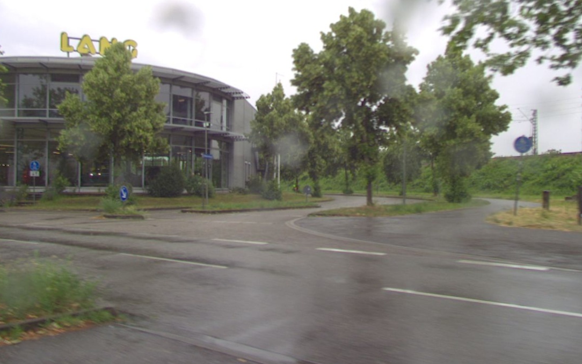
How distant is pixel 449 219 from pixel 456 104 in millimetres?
16808

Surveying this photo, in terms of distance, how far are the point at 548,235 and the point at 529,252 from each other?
3276 mm

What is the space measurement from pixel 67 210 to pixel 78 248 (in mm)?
20325

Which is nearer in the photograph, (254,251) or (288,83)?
(254,251)

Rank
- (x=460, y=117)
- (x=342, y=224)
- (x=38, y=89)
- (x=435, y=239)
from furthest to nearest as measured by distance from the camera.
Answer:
1. (x=38, y=89)
2. (x=460, y=117)
3. (x=342, y=224)
4. (x=435, y=239)

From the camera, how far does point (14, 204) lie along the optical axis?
107 ft

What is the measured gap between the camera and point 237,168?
176 feet

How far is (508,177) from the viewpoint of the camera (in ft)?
231

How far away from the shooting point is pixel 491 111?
1333 inches

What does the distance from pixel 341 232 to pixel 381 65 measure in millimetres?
10657

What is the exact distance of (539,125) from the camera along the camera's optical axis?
1899 centimetres

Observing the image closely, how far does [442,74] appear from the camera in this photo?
35587 millimetres

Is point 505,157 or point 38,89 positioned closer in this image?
point 38,89

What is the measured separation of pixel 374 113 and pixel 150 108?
50.1ft

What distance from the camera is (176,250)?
434 inches

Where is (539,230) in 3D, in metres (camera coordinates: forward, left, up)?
(14.50, -6.56, -1.25)

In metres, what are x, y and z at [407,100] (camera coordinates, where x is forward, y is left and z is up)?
(23.64, -5.09, 3.46)

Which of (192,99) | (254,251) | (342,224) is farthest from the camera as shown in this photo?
(192,99)

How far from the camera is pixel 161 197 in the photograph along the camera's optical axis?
128 feet

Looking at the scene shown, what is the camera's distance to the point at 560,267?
340 inches

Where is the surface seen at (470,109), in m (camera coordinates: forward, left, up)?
(36.55, -12.04, 4.73)

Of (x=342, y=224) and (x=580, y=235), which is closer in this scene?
(x=580, y=235)

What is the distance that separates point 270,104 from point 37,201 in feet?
68.1
